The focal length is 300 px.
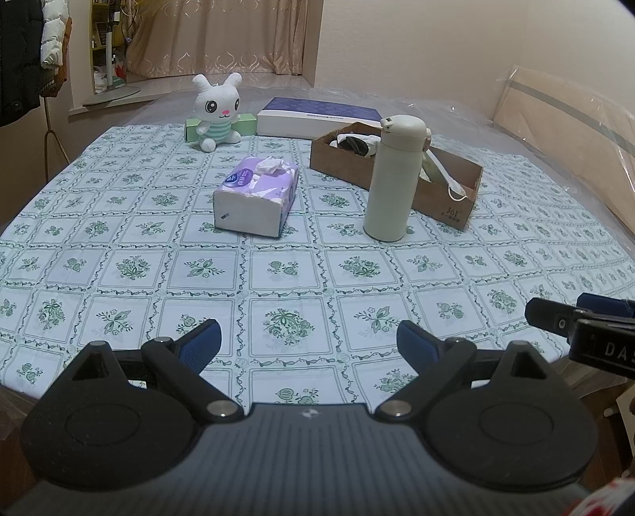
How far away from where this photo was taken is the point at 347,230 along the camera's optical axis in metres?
0.447

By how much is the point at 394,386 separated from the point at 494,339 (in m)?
0.154

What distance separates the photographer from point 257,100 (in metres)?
1.038

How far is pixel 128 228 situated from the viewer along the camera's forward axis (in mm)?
392

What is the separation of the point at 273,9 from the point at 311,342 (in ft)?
7.298

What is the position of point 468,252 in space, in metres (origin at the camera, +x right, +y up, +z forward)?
(0.259, -0.002, 0.431)

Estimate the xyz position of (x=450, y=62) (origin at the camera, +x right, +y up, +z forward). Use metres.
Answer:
(0.820, 1.088, 1.314)

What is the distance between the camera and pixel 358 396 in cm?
24.7

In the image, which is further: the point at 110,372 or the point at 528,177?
the point at 528,177

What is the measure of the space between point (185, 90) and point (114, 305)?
4.203 ft

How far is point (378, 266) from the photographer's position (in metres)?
0.384

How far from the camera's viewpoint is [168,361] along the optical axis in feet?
0.252

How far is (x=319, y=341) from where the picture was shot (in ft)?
0.957

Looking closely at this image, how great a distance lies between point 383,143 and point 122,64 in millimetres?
2273

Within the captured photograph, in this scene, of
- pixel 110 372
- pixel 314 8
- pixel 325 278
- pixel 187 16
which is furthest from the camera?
pixel 187 16

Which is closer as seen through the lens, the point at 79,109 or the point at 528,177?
the point at 528,177

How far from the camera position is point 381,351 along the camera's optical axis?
28.8 centimetres

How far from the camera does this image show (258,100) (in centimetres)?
102.7

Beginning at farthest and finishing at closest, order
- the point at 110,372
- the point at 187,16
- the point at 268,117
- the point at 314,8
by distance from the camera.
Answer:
the point at 187,16 > the point at 314,8 > the point at 268,117 > the point at 110,372

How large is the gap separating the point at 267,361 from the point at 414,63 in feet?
5.486

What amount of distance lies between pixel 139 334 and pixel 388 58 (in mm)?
1639

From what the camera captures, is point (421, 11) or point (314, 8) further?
point (314, 8)

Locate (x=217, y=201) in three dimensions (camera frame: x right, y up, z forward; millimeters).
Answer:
(-124, 68, 386)
